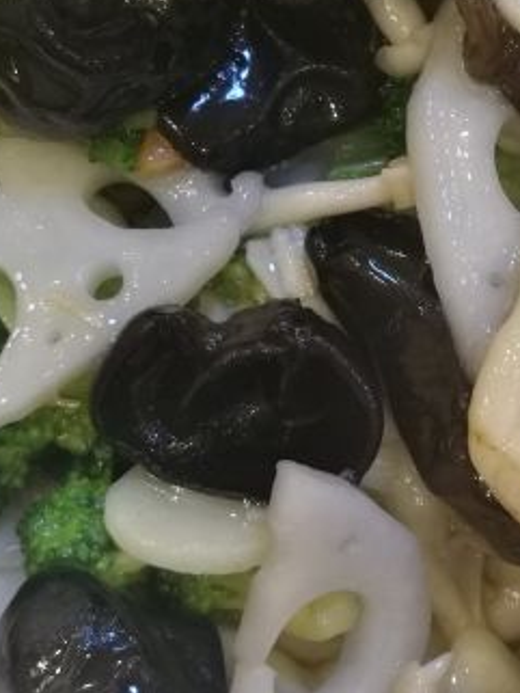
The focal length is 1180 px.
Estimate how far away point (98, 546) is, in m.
0.16
